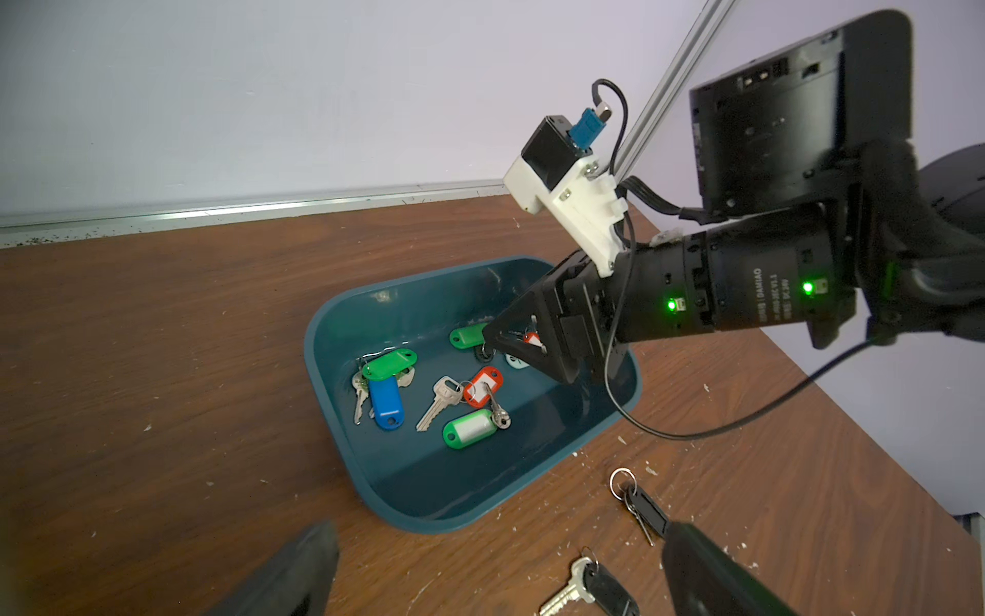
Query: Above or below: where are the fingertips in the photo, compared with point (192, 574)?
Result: above
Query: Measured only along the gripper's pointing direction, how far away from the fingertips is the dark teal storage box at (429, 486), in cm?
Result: about 11.6 cm
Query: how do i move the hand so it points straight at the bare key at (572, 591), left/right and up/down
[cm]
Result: right by 5.6 cm; down by 17.6 cm
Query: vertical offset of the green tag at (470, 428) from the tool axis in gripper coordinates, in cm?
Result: down by 10.4 cm
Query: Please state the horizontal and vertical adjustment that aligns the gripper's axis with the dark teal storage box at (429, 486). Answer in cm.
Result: left by 4.7 cm; down by 12.0 cm
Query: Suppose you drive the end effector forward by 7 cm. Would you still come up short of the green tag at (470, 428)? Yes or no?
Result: yes
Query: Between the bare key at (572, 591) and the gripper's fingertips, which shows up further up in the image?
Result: the gripper's fingertips
